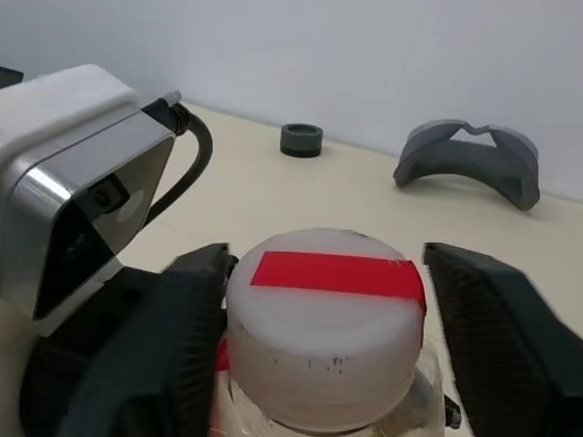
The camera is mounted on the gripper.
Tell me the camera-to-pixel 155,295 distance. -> 7.5 centimetres
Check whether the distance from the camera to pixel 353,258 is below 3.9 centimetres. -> no
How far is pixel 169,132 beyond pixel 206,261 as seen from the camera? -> 2.9 centimetres
